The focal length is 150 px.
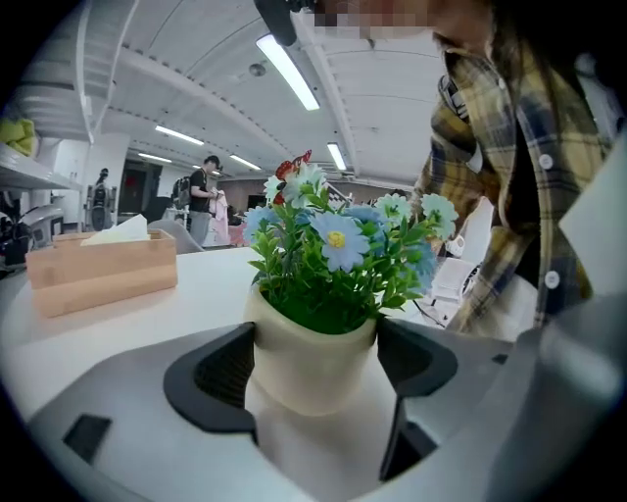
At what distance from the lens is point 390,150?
2748 mm

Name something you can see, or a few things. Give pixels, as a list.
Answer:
- pot (313, 363)

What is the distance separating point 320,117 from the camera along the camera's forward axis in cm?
217.6

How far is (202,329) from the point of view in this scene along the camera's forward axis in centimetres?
13.3

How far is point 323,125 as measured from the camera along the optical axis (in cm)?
239.8

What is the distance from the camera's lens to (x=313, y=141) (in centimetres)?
309.1

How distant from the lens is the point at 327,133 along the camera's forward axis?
269.1cm
